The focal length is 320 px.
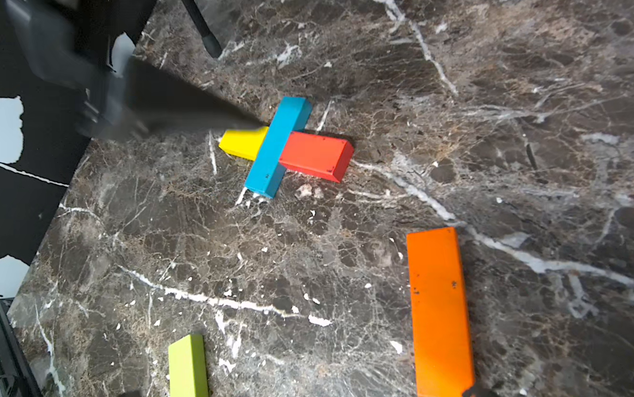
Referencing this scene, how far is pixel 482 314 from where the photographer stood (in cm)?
18.5

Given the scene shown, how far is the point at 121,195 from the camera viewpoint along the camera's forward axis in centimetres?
44.0

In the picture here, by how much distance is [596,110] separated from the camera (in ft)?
0.645

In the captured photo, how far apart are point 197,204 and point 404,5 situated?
27.0 centimetres

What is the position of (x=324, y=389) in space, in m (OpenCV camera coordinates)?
(0.004, 0.121, 0.212)

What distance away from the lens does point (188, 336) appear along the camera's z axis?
0.268 m

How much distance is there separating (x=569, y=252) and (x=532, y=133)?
2.78 inches

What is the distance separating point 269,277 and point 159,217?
0.189 m

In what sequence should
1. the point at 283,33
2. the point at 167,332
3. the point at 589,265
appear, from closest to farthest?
the point at 589,265 < the point at 167,332 < the point at 283,33

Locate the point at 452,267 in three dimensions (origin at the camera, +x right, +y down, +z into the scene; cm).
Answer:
(7.8, 3.8, 18.9)

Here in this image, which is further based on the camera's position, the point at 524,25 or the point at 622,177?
the point at 524,25

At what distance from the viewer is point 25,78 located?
1.717ft

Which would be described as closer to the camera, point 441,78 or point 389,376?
point 389,376

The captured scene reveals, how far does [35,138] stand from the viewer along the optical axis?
545 mm

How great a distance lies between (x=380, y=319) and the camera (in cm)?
21.1

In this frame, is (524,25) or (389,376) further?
(524,25)

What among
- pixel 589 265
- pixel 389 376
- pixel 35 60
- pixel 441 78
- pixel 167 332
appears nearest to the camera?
pixel 35 60

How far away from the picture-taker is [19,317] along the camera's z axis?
0.477m

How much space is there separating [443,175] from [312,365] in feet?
0.501

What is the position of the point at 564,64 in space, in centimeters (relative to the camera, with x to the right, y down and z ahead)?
(15.3, -7.6, 21.4)

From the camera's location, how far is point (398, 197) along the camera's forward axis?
237 millimetres

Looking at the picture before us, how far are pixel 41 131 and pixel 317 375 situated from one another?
2.064ft

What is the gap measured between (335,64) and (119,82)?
0.227 meters
